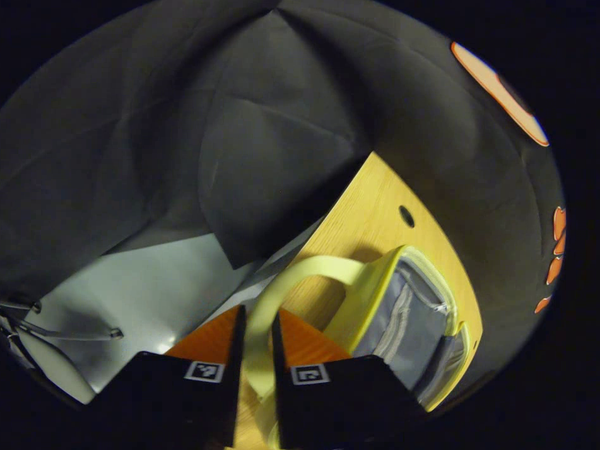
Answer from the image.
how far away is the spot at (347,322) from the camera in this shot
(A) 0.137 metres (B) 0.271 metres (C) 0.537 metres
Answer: (A) 0.137 metres
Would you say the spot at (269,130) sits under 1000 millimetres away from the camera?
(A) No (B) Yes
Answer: (B) Yes
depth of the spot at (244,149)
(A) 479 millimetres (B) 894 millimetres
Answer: (A) 479 millimetres
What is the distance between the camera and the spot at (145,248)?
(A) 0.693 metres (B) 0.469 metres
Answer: (A) 0.693 metres
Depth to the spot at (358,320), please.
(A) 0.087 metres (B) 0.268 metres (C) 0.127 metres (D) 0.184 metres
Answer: (C) 0.127 metres
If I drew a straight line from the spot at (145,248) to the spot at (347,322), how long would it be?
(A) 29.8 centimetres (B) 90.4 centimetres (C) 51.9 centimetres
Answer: (B) 90.4 centimetres
